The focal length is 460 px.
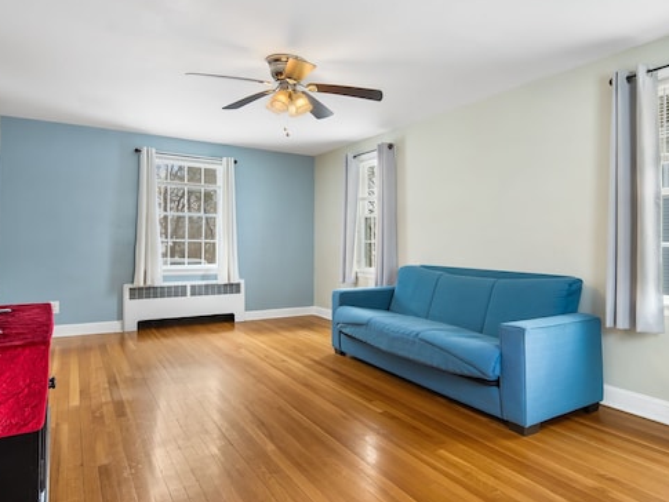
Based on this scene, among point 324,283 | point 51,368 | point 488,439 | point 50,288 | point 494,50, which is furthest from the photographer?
point 324,283

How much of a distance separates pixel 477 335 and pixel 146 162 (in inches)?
186

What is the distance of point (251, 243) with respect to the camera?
689 centimetres

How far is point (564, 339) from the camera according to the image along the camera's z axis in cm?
283

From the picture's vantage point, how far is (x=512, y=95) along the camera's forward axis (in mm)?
3902

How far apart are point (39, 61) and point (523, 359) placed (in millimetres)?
4117

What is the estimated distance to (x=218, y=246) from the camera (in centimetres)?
662

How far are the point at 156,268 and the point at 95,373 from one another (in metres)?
2.06

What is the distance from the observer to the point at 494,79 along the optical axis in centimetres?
372

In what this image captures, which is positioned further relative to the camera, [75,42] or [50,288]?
[50,288]

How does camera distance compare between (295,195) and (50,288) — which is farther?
(295,195)

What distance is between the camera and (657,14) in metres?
2.57

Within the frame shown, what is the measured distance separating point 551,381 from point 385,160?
10.9ft

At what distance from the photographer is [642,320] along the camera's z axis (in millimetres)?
2797

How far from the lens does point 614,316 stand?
2952 mm

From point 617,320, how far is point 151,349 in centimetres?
441

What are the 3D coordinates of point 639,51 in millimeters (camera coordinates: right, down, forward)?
(2106, -1378, 2993)

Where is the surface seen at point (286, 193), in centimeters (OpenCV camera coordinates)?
(-72, -88, 715)

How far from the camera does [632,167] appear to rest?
291cm

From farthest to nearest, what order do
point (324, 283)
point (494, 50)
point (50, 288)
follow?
point (324, 283) > point (50, 288) > point (494, 50)

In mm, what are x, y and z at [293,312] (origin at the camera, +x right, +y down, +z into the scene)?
(-619, 951, 7186)

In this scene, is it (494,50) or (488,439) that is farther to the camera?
(494,50)

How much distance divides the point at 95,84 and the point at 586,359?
4547mm
